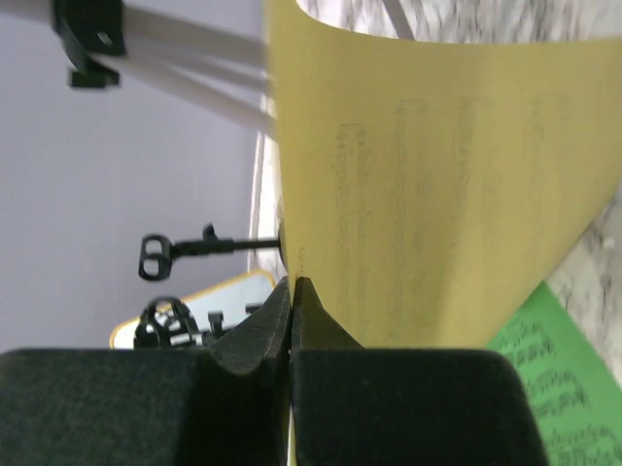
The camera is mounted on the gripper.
The point at (341, 108) lies at roughly 152 mm from the camera.
Of the point at (75, 215) and the point at (543, 61), the camera is farther from the point at (75, 215).
Checking the point at (229, 56) against the yellow sheet near (437, 184), the one with less depth is the yellow sheet near (437, 184).
The Euclidean distance from the point at (116, 311) to the yellow sheet near (437, 184) measures 611 mm.
The point at (128, 106) lies at roughly 563 mm from the camera.
